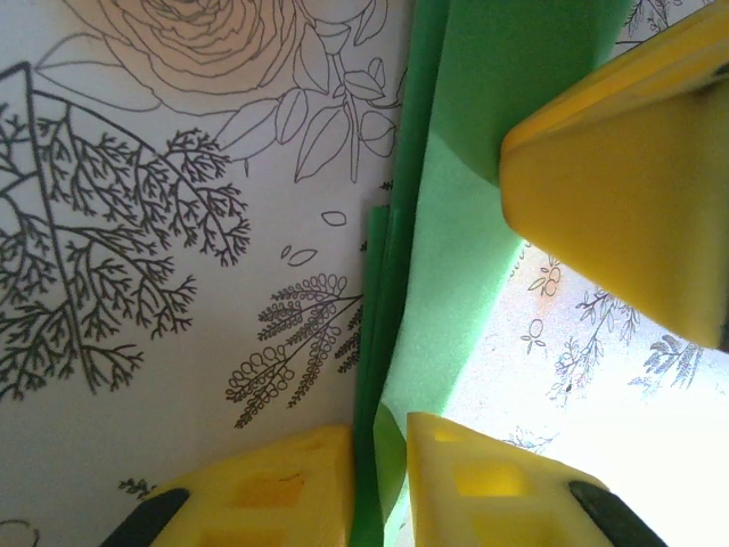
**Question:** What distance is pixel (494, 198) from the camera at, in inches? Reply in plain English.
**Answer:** From where the picture was taken, pixel (494, 198) is about 4.0 in away.

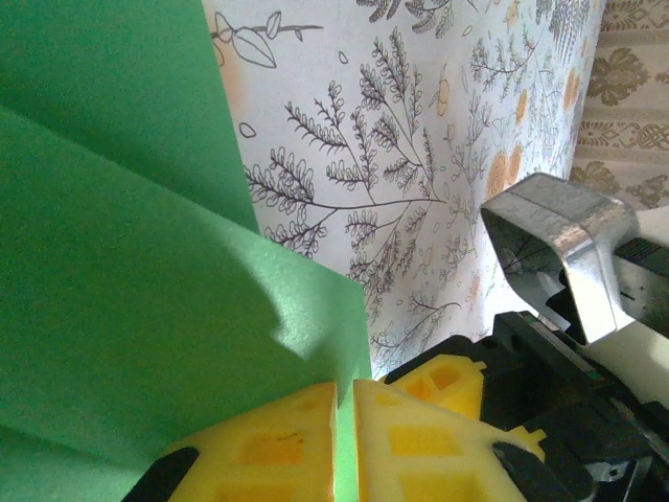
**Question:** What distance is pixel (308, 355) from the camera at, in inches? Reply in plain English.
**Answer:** From where the picture was taken, pixel (308, 355) is about 3.2 in away.

